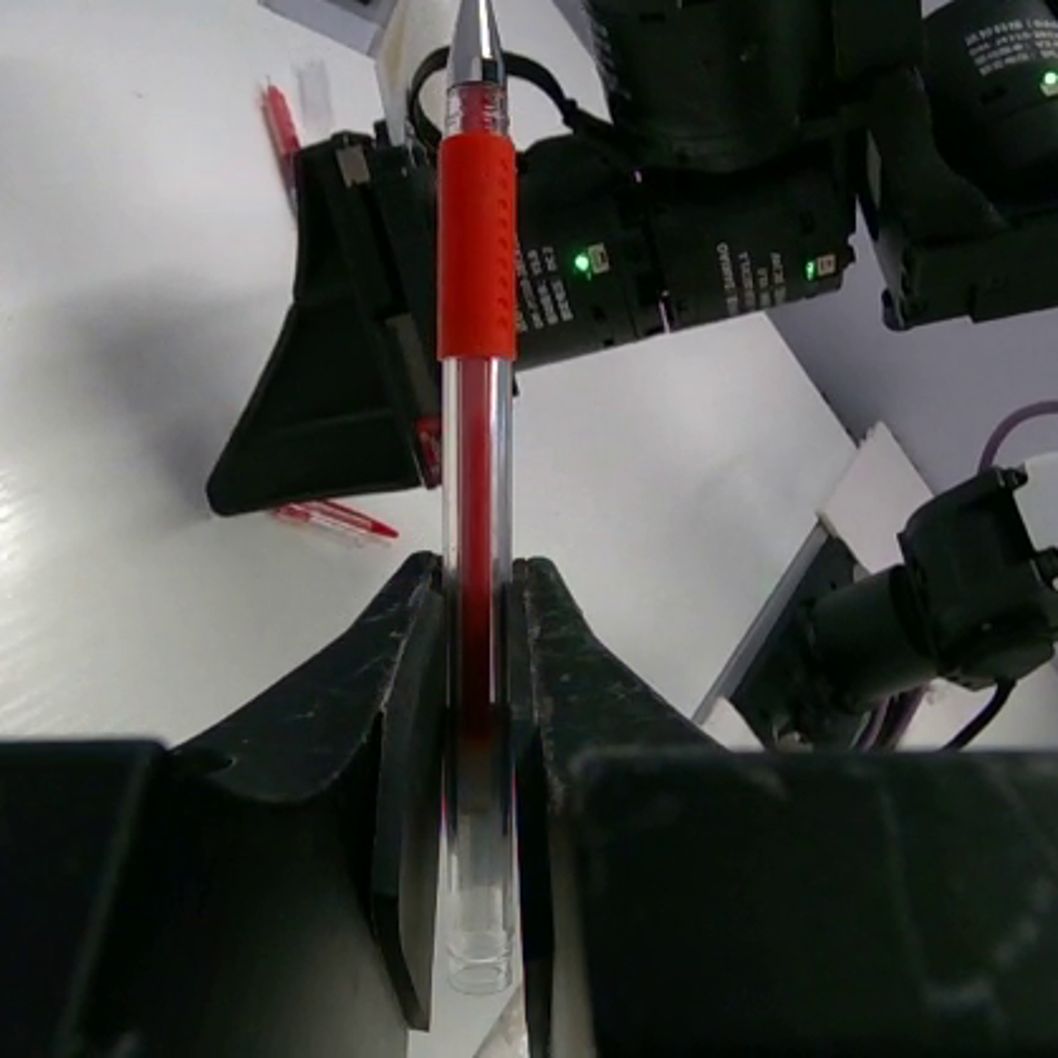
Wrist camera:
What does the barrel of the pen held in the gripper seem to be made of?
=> Clear plastic
If you measured the red grip located at (475, 251) with a tape, what would you get along its longest side? Answer in centimeters.
=> 3.0 cm.
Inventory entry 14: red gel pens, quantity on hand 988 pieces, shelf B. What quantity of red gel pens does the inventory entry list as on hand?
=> The entry lists 988 pieces on hand.
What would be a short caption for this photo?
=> Robot gripper holding a red pen
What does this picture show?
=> A black gripper holds a clear pen with red ink and a red grip above a white surface, with other black robotic arm parts and more red pens nearby.
